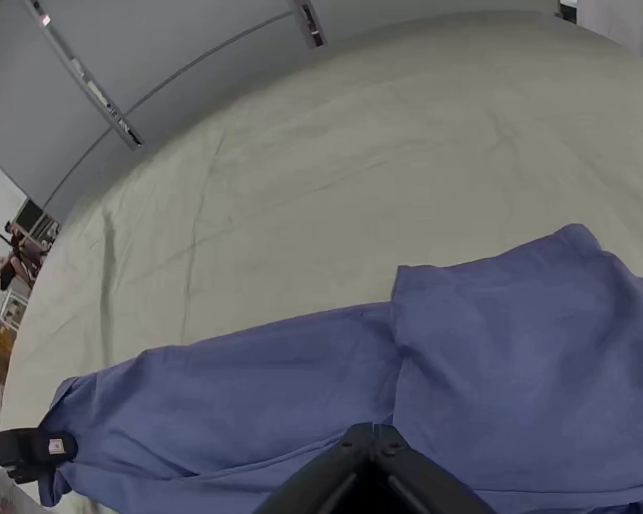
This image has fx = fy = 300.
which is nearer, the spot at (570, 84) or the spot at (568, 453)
spot at (568, 453)
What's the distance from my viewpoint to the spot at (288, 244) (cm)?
28.0
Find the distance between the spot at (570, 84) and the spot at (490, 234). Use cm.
33.3
